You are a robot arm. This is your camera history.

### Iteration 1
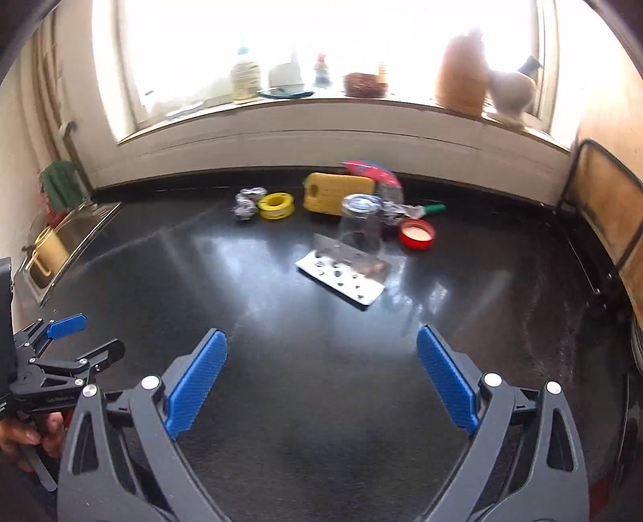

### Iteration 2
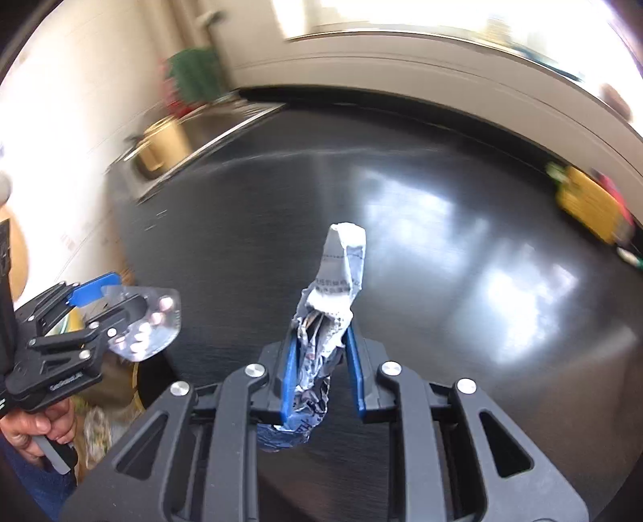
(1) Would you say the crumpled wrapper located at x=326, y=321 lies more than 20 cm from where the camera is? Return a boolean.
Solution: False
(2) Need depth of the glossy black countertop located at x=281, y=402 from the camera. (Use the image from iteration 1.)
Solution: Around 20 cm
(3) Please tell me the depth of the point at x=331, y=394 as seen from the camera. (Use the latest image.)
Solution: Around 16 cm
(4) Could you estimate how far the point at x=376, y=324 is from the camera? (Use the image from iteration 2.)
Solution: Around 18 cm
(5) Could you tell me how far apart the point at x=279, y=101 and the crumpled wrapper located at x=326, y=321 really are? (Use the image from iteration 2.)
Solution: Around 64 cm
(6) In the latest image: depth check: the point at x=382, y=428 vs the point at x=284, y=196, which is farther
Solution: The point at x=284, y=196
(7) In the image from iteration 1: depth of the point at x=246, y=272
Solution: Around 32 cm
